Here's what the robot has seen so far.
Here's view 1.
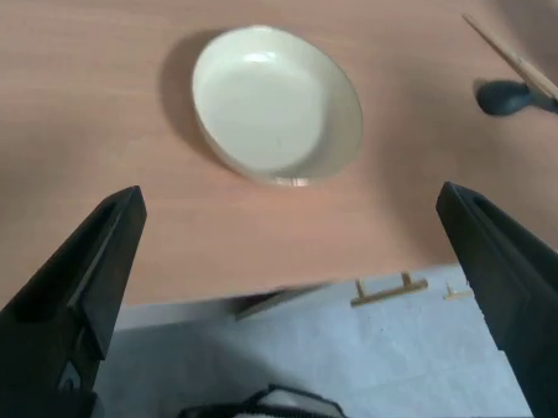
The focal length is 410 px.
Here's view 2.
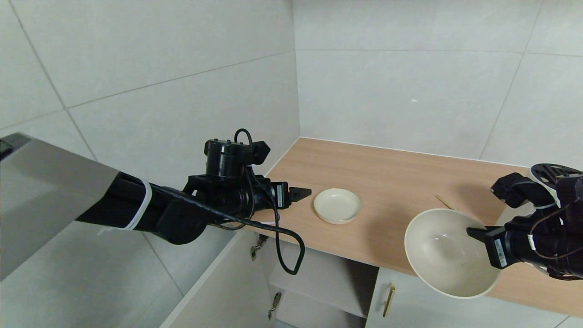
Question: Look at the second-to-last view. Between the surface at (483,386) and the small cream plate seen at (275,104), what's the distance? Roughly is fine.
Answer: 1378 millimetres

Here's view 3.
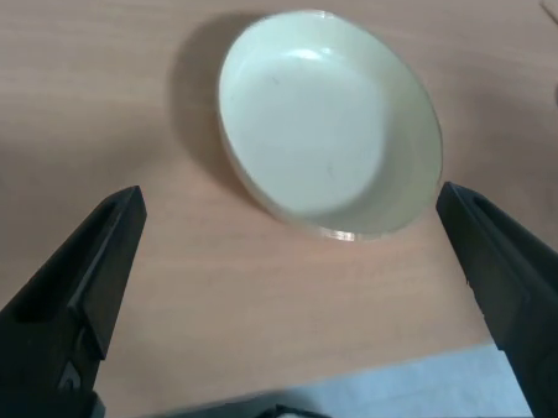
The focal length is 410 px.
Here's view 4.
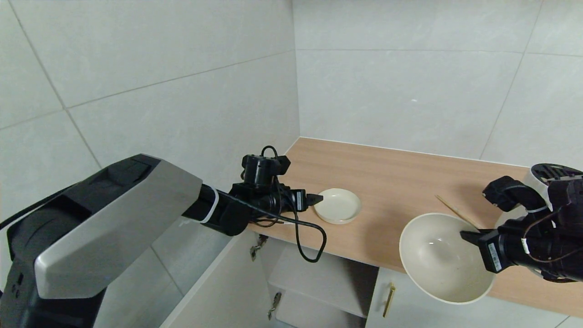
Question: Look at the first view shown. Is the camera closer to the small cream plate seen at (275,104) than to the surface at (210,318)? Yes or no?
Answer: Yes

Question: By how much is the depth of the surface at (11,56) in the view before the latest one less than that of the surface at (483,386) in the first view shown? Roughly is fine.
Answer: 1141 millimetres

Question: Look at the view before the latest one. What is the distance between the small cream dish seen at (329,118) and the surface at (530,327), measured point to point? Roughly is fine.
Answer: 187 millimetres

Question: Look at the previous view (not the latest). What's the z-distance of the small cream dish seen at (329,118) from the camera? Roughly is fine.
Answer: 254 millimetres

